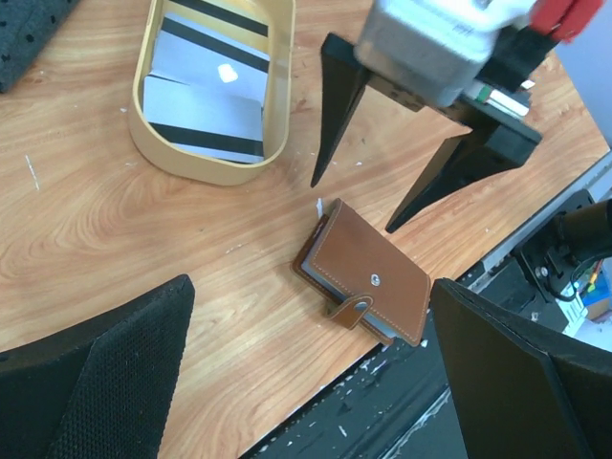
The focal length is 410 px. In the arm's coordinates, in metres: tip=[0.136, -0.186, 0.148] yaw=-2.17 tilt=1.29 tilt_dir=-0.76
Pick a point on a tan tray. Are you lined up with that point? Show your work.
Tan tray: at (181, 163)
Spot straight below the gripper: (209, 331)
Gap right in the image ≈ -0.038 m
Gap up in the image ≈ 0.098 m
Image right, in the arm's axes = (cos(yaw), sin(yaw)) = (cos(-2.17), sin(-2.17)) = (-0.564, -0.826)
Image up, in the arm's axes = (-sin(yaw), cos(yaw)) = (0.826, -0.564)
Move = gap right × image right + gap up × image up = -0.038 × (-0.564, -0.826) + 0.098 × (0.826, -0.564) = (0.102, -0.024) m
Goal = tip + move = (0.136, -0.186) + (0.102, -0.024) = (0.238, -0.210) m
Length of the move = √(0.102² + (-0.024)²) = 0.105 m
Lined up (within 0.02 m)? 0.105 ≥ 0.02, so no
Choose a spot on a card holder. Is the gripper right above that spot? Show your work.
Card holder: at (373, 284)
Spot straight below the gripper: (209, 331)
Gap right in the image ≈ 0.108 m
Gap up in the image ≈ 0.039 m
Image right, in the arm's axes = (cos(yaw), sin(yaw)) = (cos(-2.17), sin(-2.17)) = (-0.564, -0.826)
Image up, in the arm's axes = (-sin(yaw), cos(yaw)) = (0.826, -0.564)
Move = gap right × image right + gap up × image up = 0.108 × (-0.564, -0.826) + 0.039 × (0.826, -0.564) = (-0.029, -0.111) m
Goal = tip + move = (0.136, -0.186) + (-0.029, -0.111) = (0.107, -0.297) m
Length of the move = √((-0.029)² + (-0.111)²) = 0.115 m
Lined up (within 0.02 m)? 0.115 ≥ 0.02, so no
